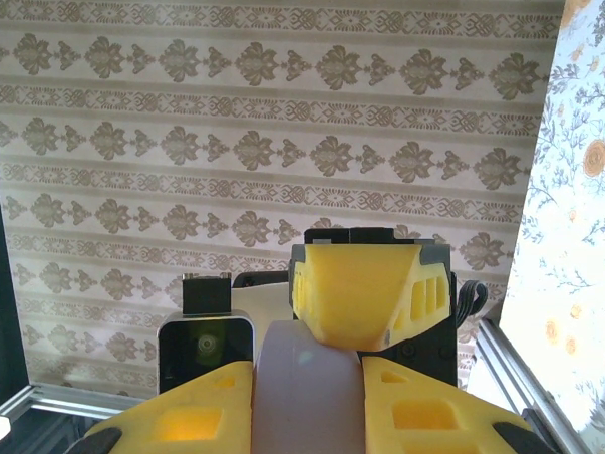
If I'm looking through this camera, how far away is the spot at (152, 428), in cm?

6.8 centimetres

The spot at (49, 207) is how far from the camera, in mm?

758 millimetres

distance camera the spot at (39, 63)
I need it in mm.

693 millimetres

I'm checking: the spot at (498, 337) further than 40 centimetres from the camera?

yes

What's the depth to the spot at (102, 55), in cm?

67.7 centimetres

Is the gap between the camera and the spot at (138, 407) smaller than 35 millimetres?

no

